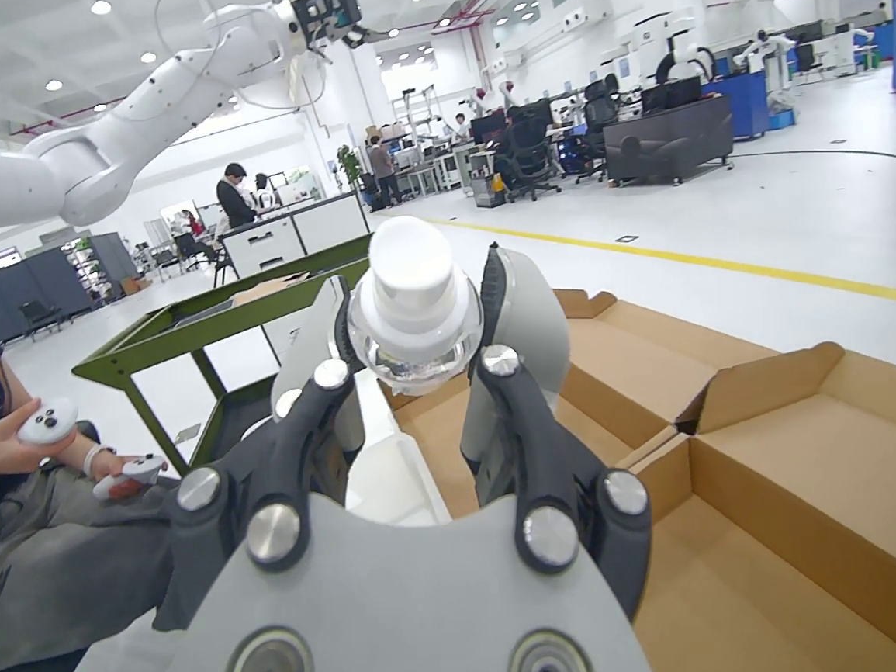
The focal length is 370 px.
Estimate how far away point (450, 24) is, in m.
6.77
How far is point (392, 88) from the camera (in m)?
6.94
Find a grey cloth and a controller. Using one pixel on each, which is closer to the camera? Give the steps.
Grey cloth: pixel (77, 566), depth: about 51.1 cm
Controller: pixel (147, 469), depth: about 65.8 cm
Compare the depths: 51.1 < 65.8
Closer: grey cloth
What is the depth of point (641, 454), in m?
0.31
